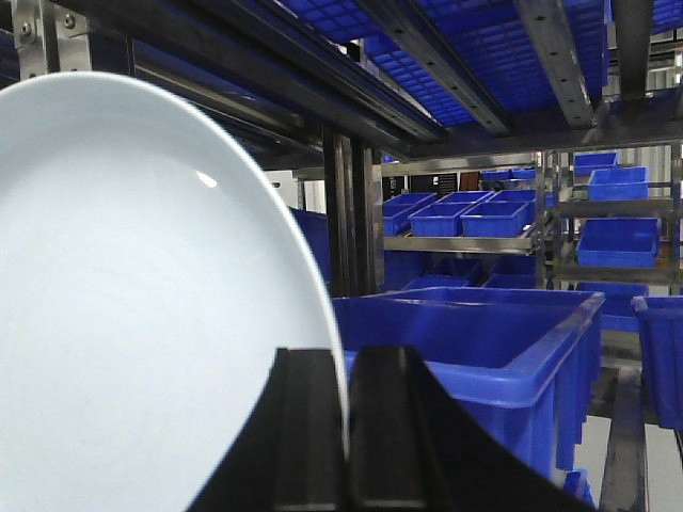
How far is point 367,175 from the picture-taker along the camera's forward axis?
3.427 ft

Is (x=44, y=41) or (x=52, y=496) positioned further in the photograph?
(x=44, y=41)

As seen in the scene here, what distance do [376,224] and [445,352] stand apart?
0.413m

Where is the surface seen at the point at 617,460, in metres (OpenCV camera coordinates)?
(0.290, 0.232, 0.556)

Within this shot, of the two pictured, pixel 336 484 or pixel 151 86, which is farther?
pixel 151 86

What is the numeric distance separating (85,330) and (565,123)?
960 millimetres

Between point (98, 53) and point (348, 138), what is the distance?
56.3 centimetres

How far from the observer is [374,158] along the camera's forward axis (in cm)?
107.0

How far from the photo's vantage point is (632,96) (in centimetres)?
91.2

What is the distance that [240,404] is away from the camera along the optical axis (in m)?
0.165

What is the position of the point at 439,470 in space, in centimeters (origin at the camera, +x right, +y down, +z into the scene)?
(1.4, 3.3, 7.5)

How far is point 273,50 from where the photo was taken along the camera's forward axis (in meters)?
0.674

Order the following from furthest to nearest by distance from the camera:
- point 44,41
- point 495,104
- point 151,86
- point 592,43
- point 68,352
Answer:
1. point 495,104
2. point 592,43
3. point 44,41
4. point 68,352
5. point 151,86

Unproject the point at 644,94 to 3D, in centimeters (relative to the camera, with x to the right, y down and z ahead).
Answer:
(52.0, -25.1, 91.0)

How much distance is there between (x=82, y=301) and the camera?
18.4cm

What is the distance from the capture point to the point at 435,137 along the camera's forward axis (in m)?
1.037

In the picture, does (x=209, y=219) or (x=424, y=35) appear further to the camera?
(x=424, y=35)

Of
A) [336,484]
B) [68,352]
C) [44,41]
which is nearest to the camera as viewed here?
[336,484]

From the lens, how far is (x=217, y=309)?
168 millimetres

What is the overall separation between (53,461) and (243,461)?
0.139 meters

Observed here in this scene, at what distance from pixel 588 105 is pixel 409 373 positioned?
0.876 m

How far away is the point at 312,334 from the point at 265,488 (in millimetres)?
75

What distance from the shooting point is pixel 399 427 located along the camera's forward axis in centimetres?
8.9
